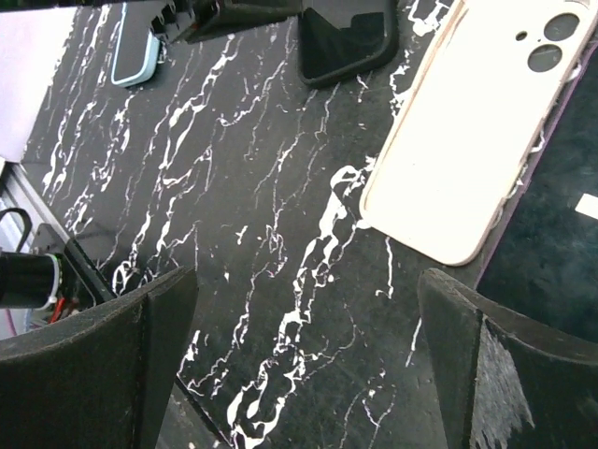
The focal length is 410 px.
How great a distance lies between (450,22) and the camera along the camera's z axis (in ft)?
0.760

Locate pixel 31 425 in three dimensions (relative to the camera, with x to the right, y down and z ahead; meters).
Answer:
(-0.044, 0.033, 0.069)

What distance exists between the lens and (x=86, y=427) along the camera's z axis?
0.275 feet

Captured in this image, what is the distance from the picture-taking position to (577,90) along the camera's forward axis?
0.186 metres

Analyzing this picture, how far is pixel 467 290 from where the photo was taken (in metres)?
0.112

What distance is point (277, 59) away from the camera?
328 millimetres

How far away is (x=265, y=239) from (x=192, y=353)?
11.6cm

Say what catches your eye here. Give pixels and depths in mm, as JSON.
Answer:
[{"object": "beige case", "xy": [472, 140], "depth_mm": 215}]

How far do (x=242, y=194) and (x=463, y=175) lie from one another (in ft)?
0.574

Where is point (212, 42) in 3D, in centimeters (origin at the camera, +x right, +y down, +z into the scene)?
(-8.1, -17.1, 38.8)

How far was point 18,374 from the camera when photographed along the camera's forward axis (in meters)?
0.066

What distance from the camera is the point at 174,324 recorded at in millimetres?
131

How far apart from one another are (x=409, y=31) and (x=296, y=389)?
0.243m

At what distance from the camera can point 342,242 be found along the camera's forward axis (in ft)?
0.857

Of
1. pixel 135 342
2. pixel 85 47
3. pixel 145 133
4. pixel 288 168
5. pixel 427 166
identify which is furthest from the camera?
pixel 85 47

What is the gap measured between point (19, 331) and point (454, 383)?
23.86 inches

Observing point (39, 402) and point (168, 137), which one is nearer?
point (39, 402)

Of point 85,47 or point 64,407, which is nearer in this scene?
point 64,407
